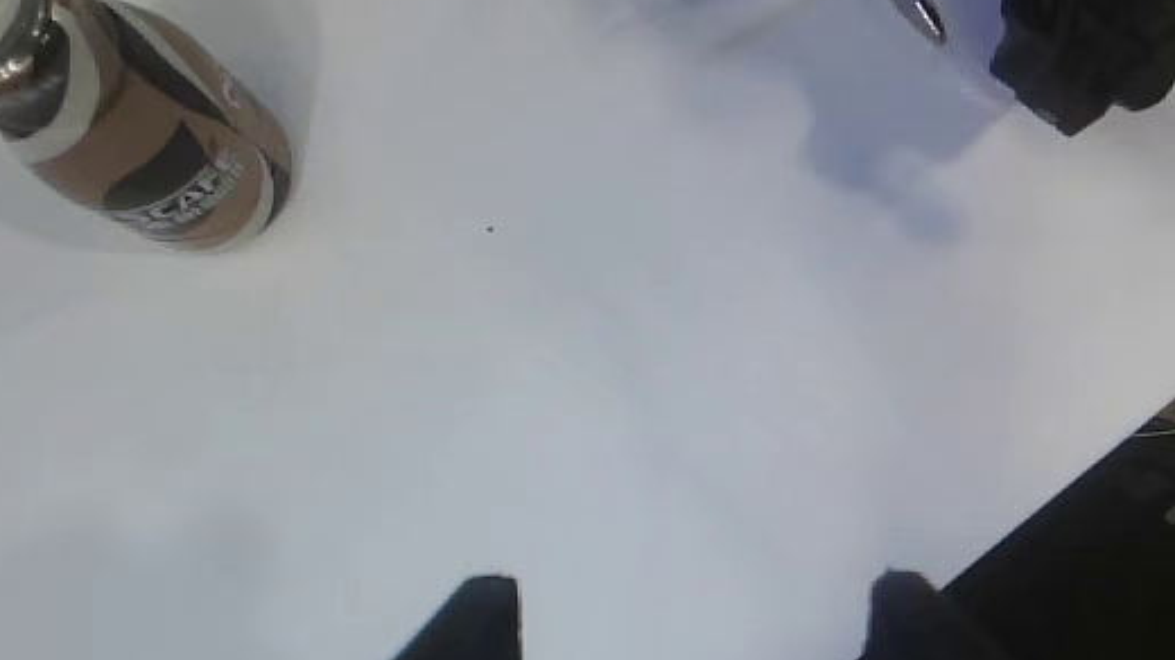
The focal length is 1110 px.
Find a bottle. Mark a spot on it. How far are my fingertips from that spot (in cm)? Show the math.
Where the fingertips would meet: at (692, 653), depth: about 12.0 cm
Bottle: at (118, 114), depth: about 27.9 cm
Forward = object depth - fingertip depth = 27.9 - 12.0 = 15.9 cm
Right of the fingertips: about -14.0 cm
Down from the fingertips: about -9.3 cm
Straight-line distance = sqrt(forward^2 + right^2 + down^2) = sqrt(15.9^2 + (-14.0)^2 + (-9.3)^2) = 23.1 cm
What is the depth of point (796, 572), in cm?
37.7
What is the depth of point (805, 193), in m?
0.390
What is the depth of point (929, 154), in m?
0.393
